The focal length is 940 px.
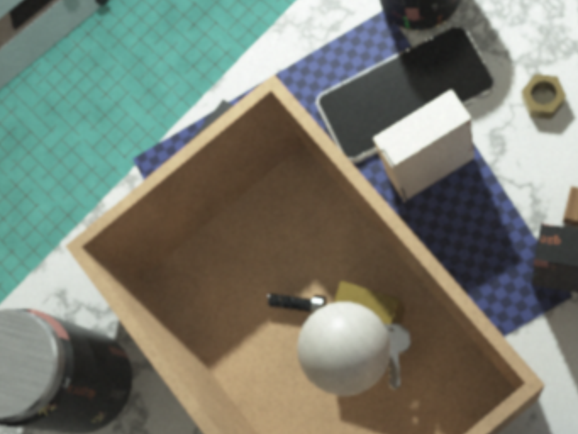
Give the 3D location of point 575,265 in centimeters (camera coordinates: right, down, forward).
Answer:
(20.2, 3.4, 65.2)

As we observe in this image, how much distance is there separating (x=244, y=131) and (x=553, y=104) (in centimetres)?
25.3

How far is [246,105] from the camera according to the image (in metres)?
0.708

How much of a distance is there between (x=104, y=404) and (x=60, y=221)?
3.665ft

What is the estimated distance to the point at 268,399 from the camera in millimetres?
765

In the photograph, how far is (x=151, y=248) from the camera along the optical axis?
78.5 cm

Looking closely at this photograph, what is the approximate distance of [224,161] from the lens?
2.457 ft

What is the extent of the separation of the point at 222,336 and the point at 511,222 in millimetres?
256

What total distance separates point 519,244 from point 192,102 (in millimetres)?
1157

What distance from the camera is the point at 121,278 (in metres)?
0.748

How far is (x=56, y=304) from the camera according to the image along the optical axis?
2.728 ft

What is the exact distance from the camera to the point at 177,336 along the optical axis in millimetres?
770

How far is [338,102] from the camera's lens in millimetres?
815

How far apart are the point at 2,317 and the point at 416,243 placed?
29.9 centimetres

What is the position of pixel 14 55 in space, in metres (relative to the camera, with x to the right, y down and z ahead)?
(-0.523, -0.308, 1.868)

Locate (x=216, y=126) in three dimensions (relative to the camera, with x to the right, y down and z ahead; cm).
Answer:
(-5.3, -6.7, 70.9)

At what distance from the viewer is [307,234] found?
0.795 metres
